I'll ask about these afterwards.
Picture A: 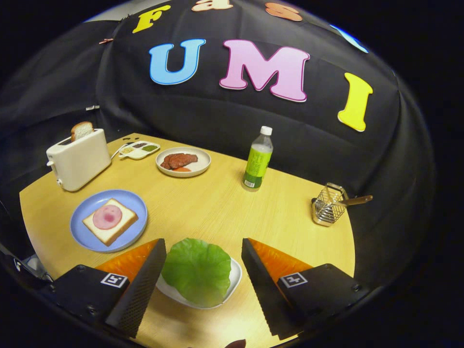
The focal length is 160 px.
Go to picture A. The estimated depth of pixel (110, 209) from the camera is 28.7cm.
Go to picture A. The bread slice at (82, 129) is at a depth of 31.8cm.
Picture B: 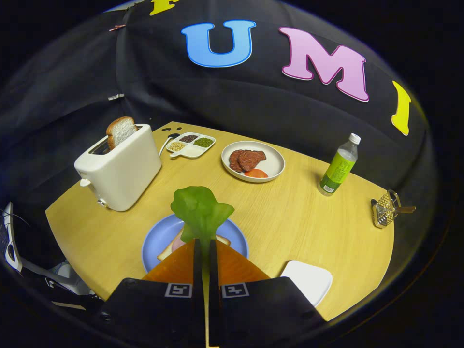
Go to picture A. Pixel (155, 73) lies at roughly 59.6cm from the camera.
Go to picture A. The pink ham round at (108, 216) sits 26.8cm from the camera.
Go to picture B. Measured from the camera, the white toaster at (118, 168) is 27.6cm away.
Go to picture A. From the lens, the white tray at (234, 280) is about 23.7cm away.
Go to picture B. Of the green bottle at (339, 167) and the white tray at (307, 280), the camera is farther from the green bottle.
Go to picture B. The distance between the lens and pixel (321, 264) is 26.5cm.
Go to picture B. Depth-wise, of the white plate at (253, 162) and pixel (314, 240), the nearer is pixel (314, 240).
